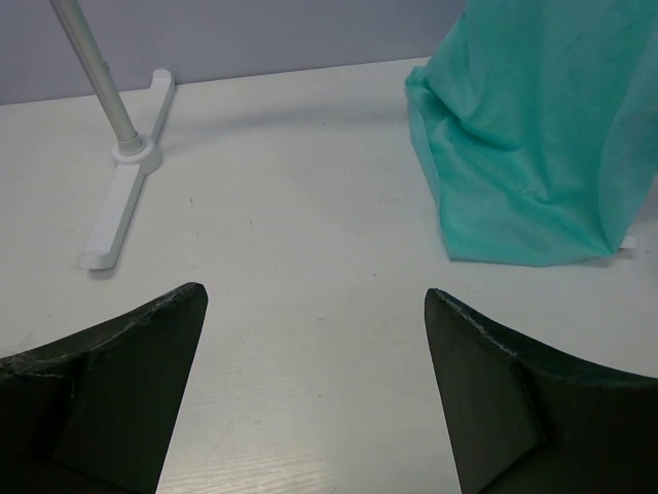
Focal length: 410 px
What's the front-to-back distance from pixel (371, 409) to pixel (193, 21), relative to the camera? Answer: about 22.6 cm
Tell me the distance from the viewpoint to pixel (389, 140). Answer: about 57.8 cm
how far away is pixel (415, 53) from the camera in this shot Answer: about 70.1 cm
